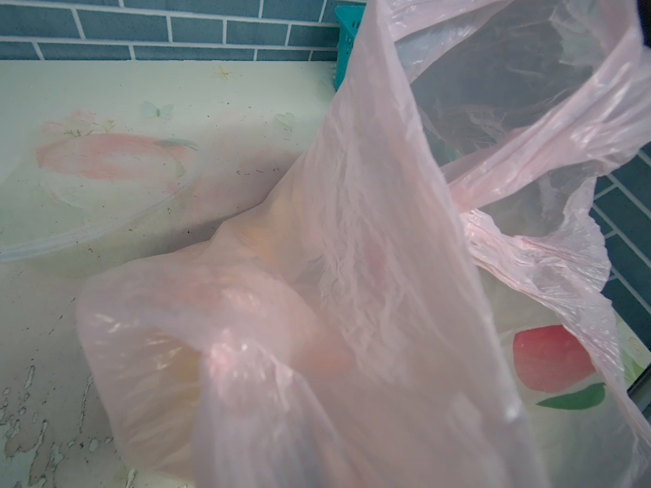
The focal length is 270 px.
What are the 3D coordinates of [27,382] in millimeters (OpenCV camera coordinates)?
(-253, 108, 194)

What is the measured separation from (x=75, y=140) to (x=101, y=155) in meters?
0.037

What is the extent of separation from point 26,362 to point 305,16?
64.0 centimetres

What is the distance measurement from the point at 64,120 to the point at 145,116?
9.5cm

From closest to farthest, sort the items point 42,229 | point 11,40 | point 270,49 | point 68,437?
point 68,437 < point 42,229 < point 11,40 < point 270,49

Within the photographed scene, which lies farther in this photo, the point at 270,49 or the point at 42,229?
the point at 270,49

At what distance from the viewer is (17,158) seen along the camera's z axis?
283 millimetres

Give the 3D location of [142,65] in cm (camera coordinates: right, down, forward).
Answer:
(-29.3, -26.4, 42.2)

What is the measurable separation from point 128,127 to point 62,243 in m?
0.180

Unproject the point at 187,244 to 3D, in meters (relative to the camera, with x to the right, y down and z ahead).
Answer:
(-0.162, 0.001, 0.301)

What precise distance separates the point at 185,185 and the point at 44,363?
225mm

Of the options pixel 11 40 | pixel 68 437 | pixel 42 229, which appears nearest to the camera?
pixel 68 437

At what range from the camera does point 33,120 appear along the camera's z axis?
313 millimetres

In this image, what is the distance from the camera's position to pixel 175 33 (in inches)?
17.81

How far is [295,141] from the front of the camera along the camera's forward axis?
0.452 m

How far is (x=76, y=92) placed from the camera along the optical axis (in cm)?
35.6

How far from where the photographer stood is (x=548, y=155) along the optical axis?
12.2cm

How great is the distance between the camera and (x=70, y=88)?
355 millimetres

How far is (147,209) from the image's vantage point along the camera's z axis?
0.307 meters

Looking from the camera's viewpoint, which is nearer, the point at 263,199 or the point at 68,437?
the point at 68,437

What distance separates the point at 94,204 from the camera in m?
0.287

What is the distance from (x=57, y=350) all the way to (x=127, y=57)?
0.448 meters
